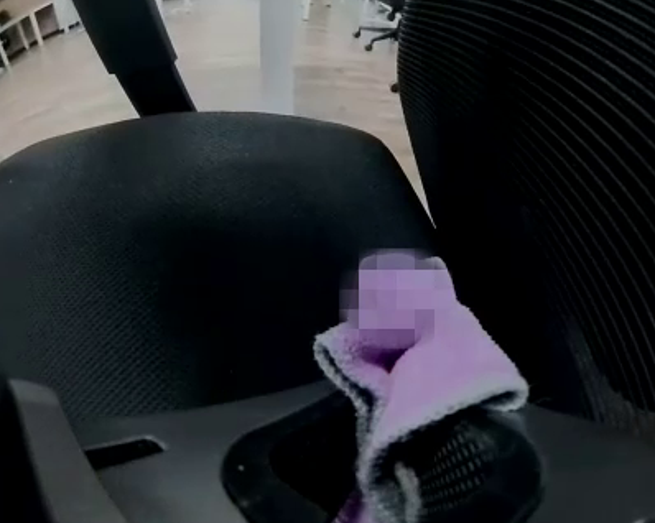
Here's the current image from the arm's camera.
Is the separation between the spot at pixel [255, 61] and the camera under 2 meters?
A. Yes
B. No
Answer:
A
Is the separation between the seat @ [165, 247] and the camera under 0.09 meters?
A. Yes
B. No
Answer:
B
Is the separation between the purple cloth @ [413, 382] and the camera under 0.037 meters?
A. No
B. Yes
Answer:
A
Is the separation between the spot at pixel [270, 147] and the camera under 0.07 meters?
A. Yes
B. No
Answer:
B
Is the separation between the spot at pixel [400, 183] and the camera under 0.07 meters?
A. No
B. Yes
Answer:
A
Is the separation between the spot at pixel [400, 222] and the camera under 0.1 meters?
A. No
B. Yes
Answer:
A
